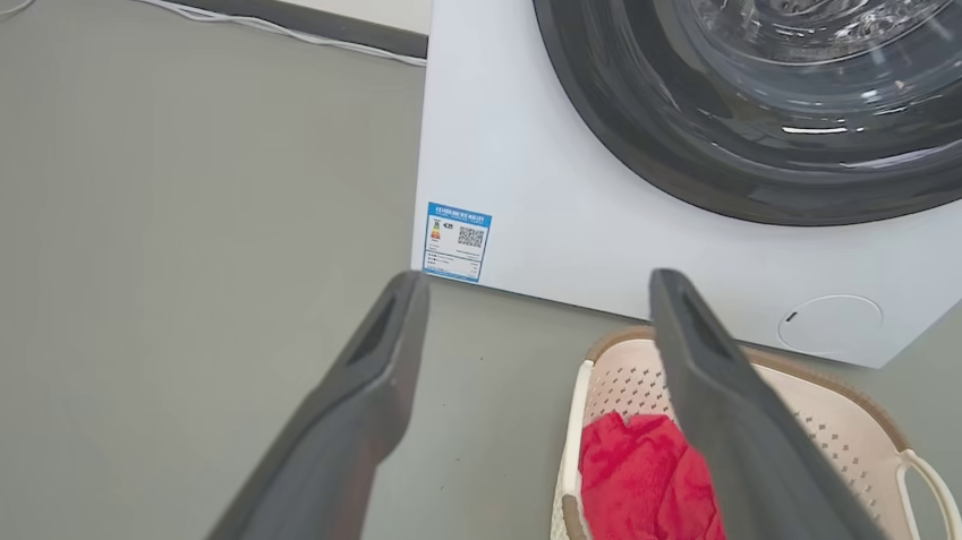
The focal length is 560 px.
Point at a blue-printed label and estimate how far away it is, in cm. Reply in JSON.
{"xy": [456, 229], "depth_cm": 64.4}
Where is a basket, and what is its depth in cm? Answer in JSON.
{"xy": [844, 421], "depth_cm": 53.5}
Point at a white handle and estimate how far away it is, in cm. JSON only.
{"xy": [914, 463], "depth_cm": 46.5}
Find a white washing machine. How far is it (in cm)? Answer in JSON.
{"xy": [808, 33], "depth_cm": 48.4}
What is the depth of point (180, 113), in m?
0.875
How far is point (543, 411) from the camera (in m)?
0.623
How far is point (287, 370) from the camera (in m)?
0.593
